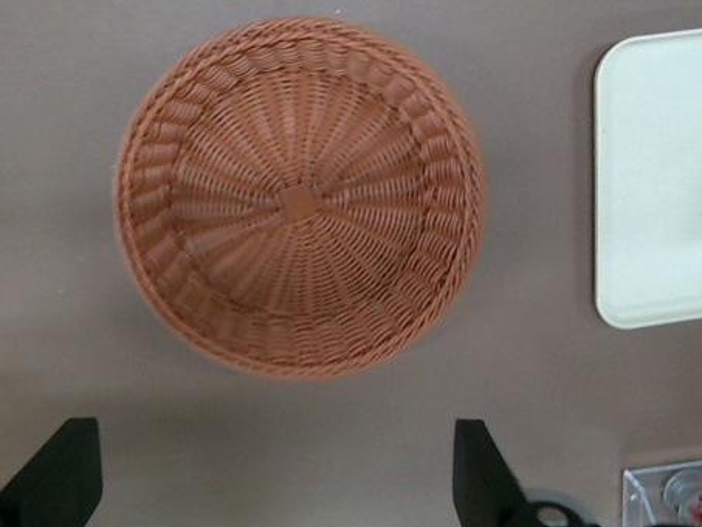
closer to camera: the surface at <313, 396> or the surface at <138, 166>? In the comparison between the surface at <313, 396> and the surface at <138, 166>, the closer to the camera is the surface at <138, 166>.
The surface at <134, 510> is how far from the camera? Judging by eye, the surface at <134, 510> is 61.1 cm from the camera.
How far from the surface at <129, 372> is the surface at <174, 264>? The estimated distance from the surface at <129, 372> to the surface at <174, 264> is 13.1 cm.
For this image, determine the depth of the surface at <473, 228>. From where the picture was taken, the surface at <473, 228> is about 48.9 cm away.
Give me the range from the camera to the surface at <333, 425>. Seen from the camera, the surface at <333, 425> lies at a depth of 59.9 cm.
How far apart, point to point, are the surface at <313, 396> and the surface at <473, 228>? The actual distance between the surface at <313, 396> and the surface at <473, 228> is close to 22.9 cm.
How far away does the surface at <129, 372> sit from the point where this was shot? The camera is separated from the surface at <129, 372> by 56.2 cm.
